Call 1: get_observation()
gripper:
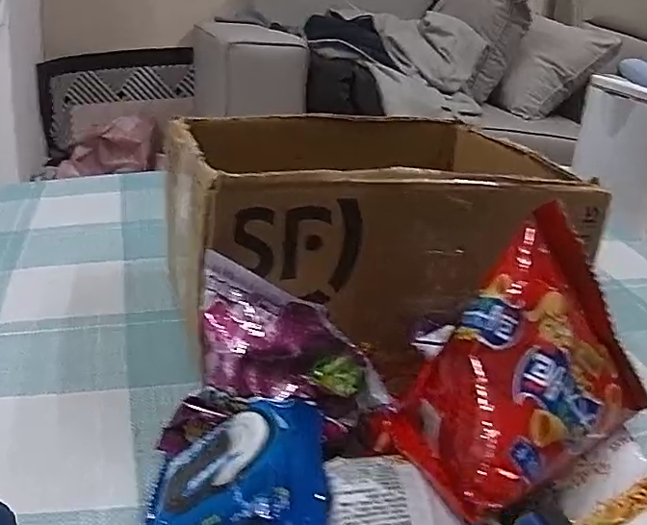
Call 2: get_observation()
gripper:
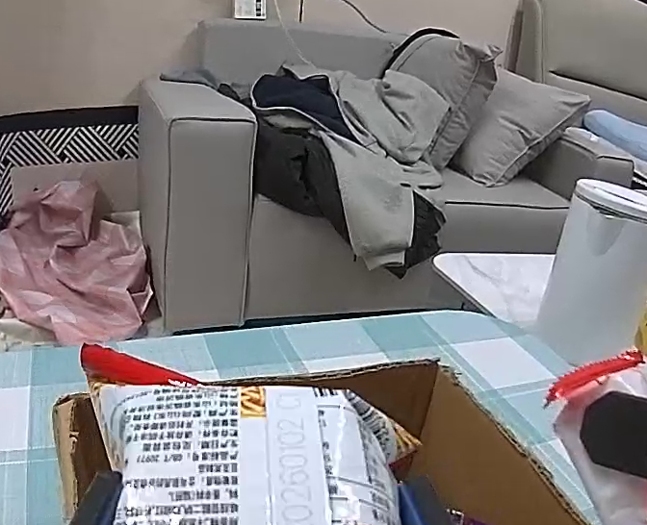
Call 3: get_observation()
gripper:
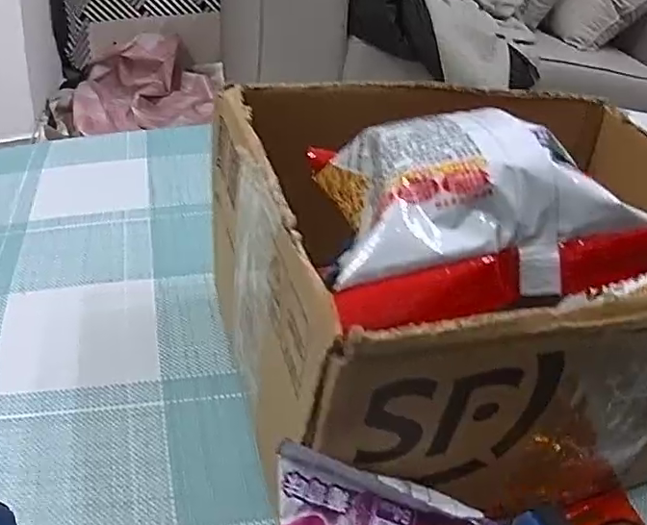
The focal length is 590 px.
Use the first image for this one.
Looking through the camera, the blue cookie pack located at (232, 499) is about 17.5 centimeters away.
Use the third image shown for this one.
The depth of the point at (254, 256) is 19.6 centimeters.
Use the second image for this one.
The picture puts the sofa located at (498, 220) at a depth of 158.6 centimeters.
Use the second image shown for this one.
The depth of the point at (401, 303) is 144.5 centimeters.
